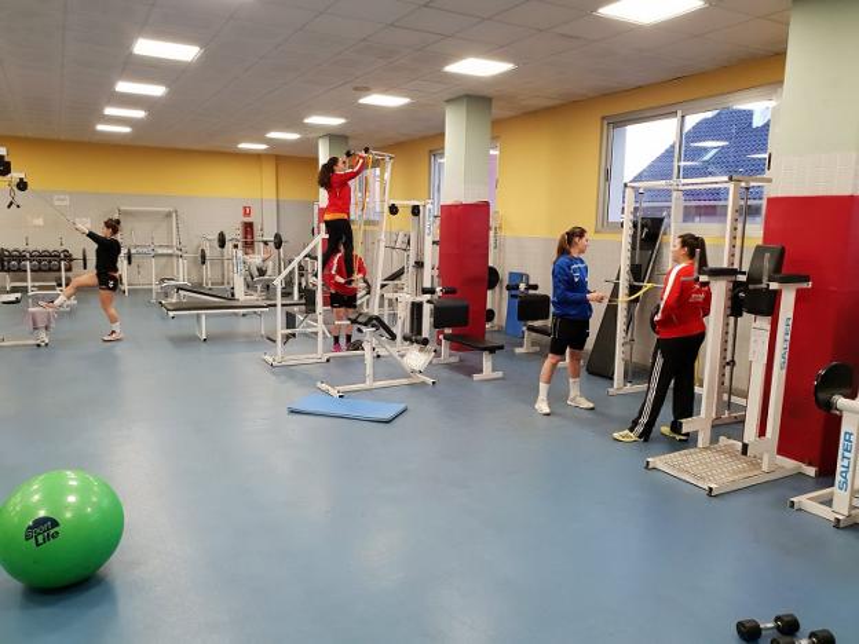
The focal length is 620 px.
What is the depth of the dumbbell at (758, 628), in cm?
216.2
